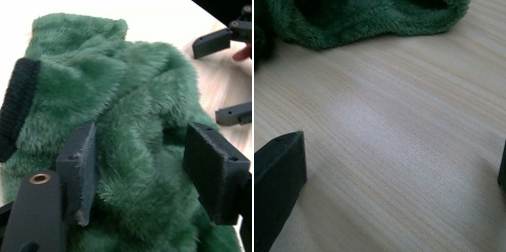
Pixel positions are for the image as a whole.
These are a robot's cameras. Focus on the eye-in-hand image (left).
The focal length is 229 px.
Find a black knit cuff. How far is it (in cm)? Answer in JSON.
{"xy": [11, 110], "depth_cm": 9.5}
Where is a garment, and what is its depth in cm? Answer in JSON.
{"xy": [130, 95], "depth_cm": 10.7}
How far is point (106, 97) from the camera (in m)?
0.10
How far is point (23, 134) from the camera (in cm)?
9.7
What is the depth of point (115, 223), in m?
0.10
